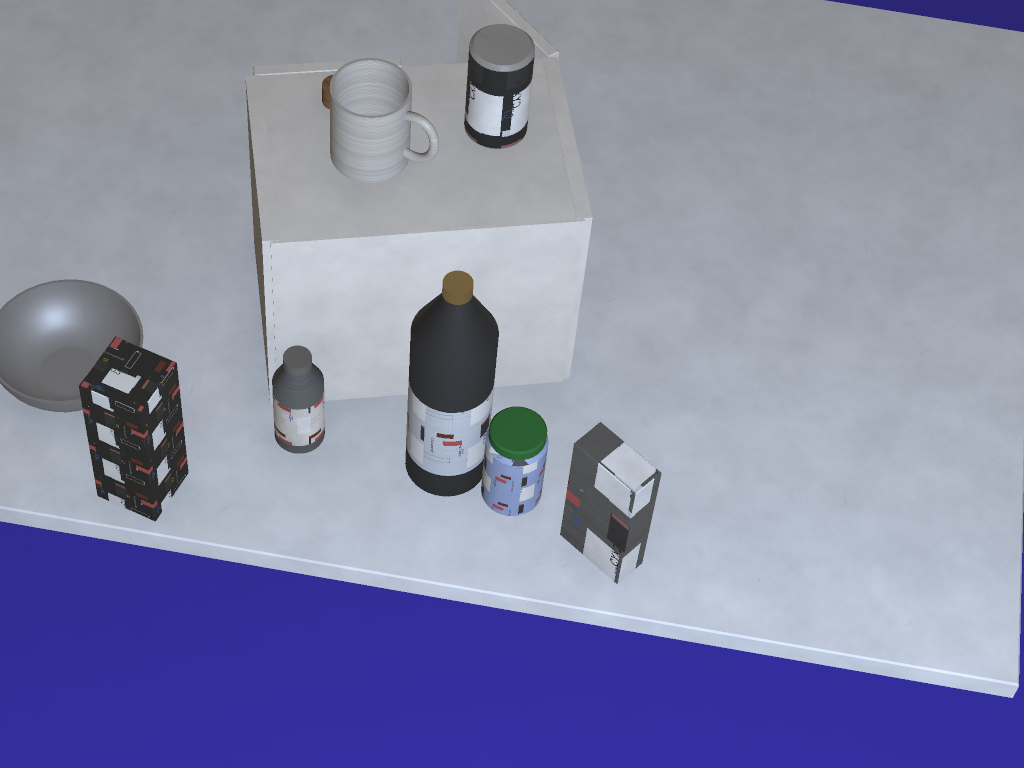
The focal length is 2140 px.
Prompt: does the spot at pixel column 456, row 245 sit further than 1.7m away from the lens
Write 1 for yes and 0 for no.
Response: 1

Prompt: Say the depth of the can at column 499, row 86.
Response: Approximately 2.13m.

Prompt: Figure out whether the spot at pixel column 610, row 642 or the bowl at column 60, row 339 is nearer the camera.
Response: The bowl at column 60, row 339.

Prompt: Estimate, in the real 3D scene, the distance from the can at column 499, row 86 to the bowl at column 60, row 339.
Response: Approximately 0.60m.

